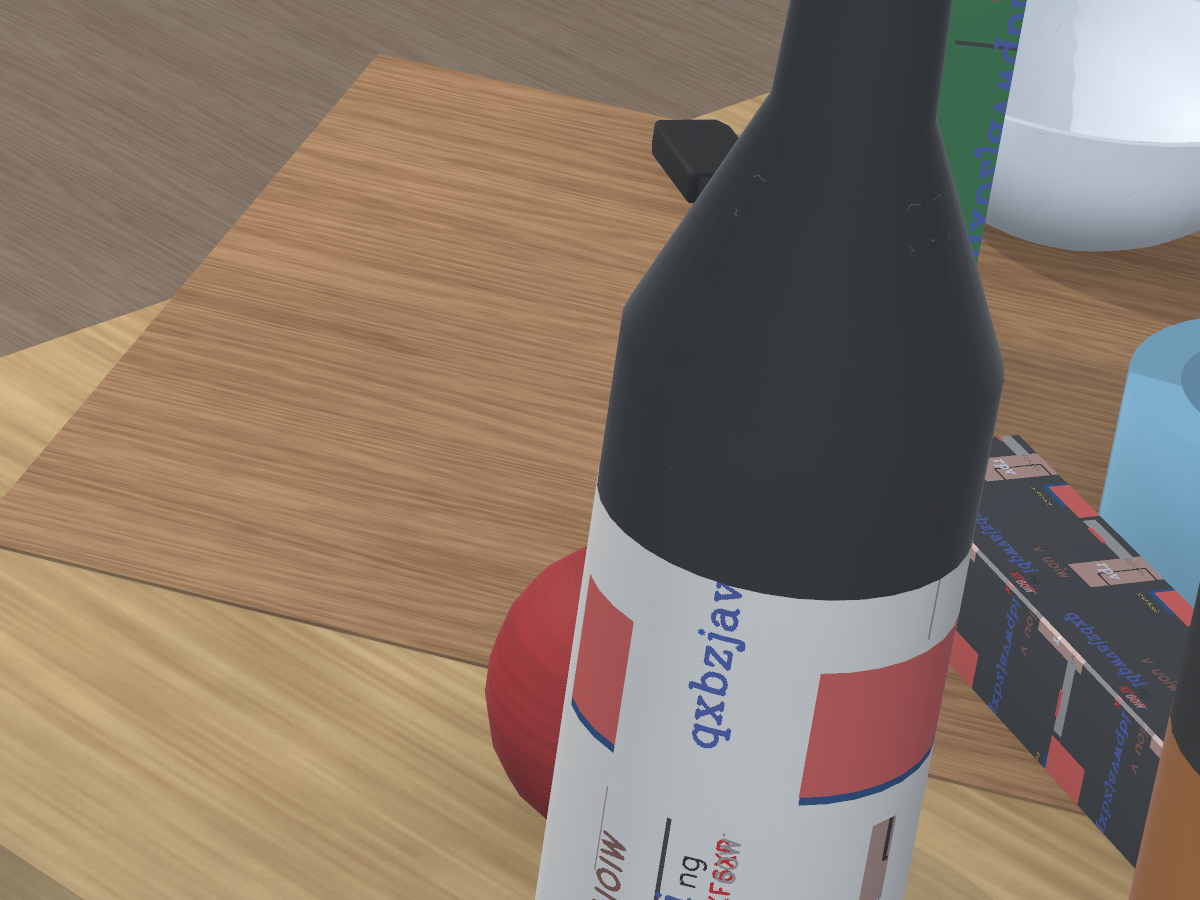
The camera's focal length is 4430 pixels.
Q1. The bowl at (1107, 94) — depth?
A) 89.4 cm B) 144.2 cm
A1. B)

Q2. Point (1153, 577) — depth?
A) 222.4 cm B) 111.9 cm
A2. B)

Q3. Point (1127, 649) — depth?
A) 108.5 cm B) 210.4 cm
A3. A)

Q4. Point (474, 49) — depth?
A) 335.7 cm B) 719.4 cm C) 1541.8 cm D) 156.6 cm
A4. A)

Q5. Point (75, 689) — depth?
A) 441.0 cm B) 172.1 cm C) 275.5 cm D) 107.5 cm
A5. D)

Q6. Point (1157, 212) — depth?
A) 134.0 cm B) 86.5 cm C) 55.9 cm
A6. A)

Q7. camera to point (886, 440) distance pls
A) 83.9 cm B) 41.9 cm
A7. A)

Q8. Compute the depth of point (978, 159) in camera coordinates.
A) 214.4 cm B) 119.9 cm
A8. B)

